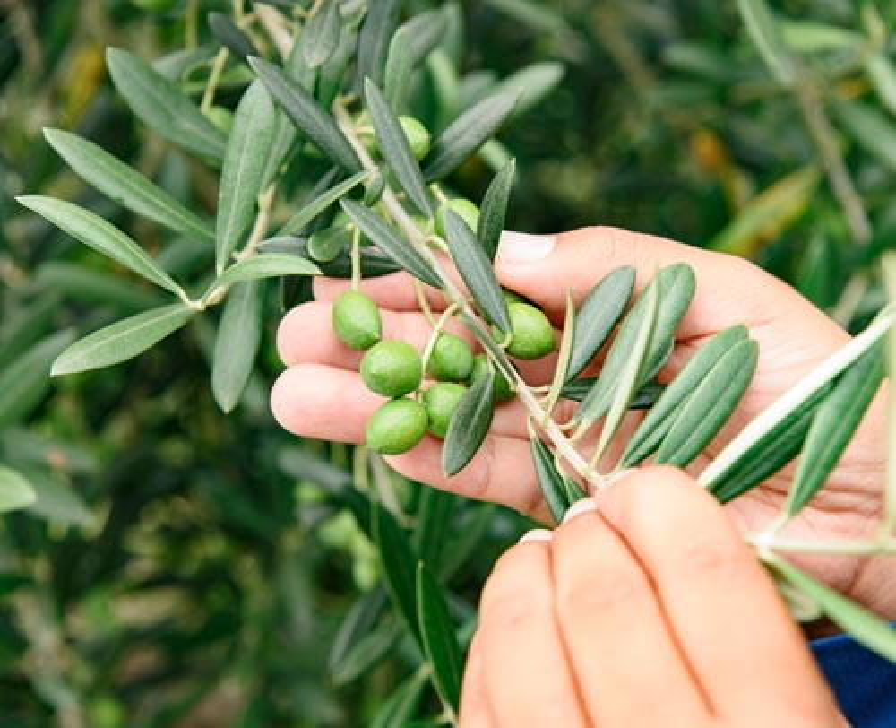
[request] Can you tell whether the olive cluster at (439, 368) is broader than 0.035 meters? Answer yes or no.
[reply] yes
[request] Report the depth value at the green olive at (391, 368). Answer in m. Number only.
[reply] 0.441
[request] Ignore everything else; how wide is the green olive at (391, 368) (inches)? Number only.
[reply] 0.6
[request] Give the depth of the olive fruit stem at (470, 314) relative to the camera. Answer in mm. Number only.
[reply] 453
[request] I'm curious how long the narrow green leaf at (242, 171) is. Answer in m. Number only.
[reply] 0.060
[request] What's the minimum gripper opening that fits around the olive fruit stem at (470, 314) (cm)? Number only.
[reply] 0.4
